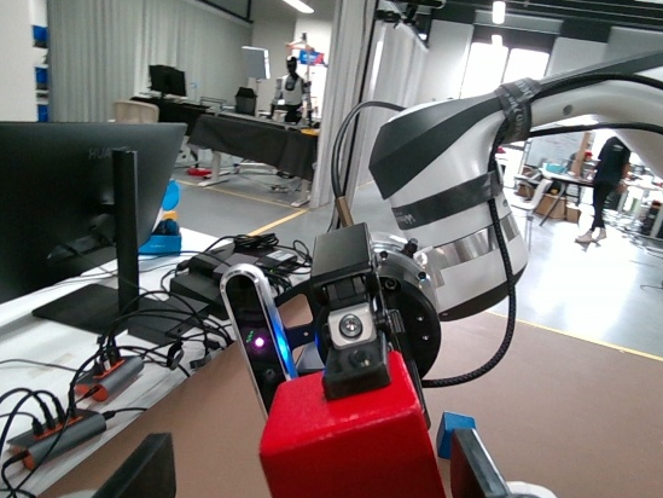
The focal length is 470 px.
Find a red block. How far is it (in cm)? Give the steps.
Location: (349, 465)
Edge pixels: (271, 489), (431, 446)
Size in pixels = sqrt((431 - 271)^2 + (489 - 446)^2) = 166 px
True size ≈ 4.9 cm
Distance = focal length * true size / size in pixels = 470 * 4.9 / 166 = 13.9 cm
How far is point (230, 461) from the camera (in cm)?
65.1
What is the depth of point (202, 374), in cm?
83.3
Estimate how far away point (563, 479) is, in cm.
72.4
